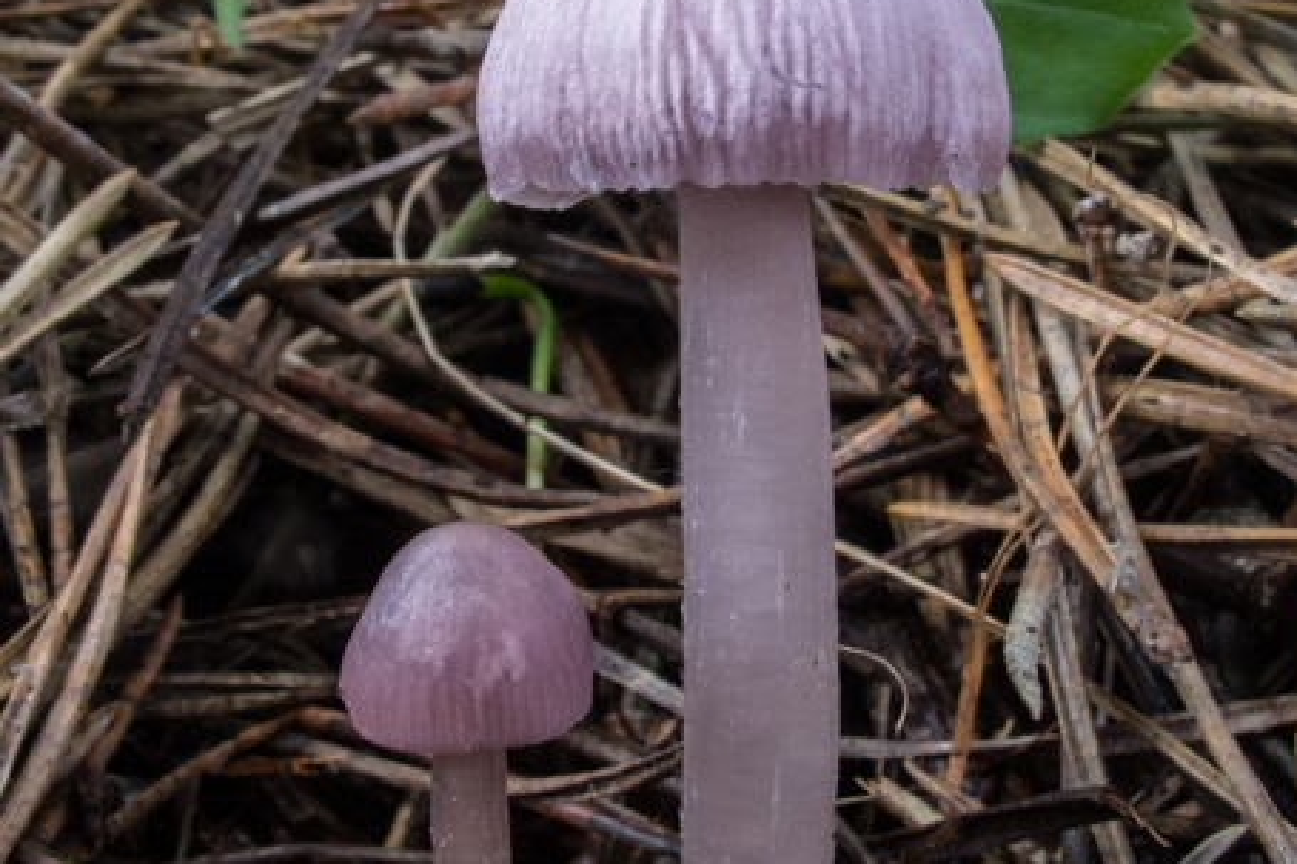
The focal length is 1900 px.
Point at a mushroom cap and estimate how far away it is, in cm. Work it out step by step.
Location: (736, 38)
Opposite edges: (497, 32), (999, 49)
Apparent span = √((999 − 497)² + (49 − 32)²) = 502 px
True span ≈ 2.6 cm
Distance = focal length × true span / apparent span = 1900 × 2.6 / 502 = 9.8 cm
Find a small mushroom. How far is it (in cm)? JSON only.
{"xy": [742, 118], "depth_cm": 9.7}
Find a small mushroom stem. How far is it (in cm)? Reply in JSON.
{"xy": [751, 717], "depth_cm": 11.2}
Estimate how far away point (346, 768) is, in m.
0.14
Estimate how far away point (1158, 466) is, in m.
0.14
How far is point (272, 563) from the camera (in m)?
0.15
